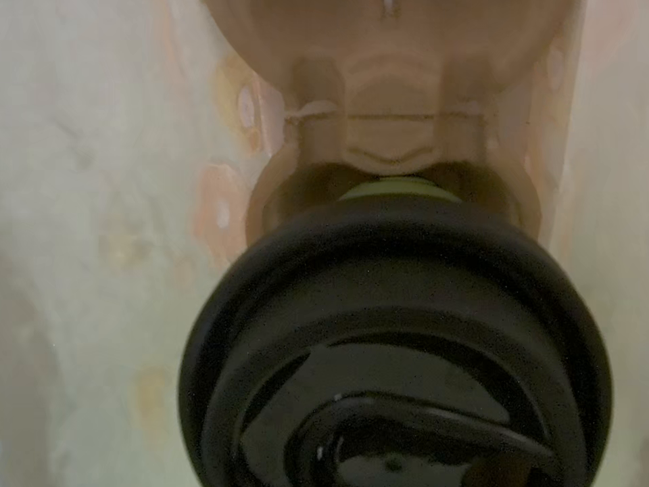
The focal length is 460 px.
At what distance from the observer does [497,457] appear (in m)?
0.076

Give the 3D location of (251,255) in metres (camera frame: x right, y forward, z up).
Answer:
(-0.011, 0.078, -0.002)

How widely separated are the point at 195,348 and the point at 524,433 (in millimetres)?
58

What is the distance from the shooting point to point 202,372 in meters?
0.082

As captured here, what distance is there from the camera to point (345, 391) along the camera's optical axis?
0.076 m

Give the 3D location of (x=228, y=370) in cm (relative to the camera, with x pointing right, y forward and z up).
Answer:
(-1.5, 7.6, -1.9)

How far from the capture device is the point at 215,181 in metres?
0.187

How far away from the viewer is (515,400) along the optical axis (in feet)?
0.236

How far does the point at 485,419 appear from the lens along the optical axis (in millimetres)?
74

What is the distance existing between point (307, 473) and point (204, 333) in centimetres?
2.9

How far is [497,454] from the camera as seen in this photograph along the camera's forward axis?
0.075m

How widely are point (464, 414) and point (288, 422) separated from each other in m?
0.030

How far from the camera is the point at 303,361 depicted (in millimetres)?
75

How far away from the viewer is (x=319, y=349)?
0.241 ft

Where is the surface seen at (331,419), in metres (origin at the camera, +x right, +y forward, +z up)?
(0.002, 0.077, -0.027)
